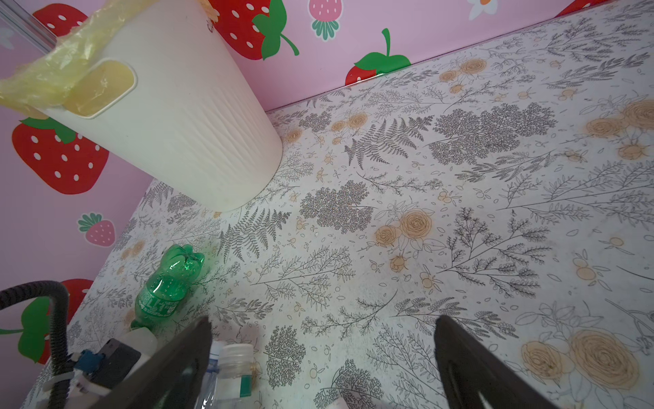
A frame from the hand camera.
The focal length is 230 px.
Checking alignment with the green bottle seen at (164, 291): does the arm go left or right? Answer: left
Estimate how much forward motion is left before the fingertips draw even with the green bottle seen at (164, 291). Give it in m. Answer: 0.201
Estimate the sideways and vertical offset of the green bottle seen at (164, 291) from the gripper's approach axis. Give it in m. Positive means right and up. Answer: [-0.245, -0.195]
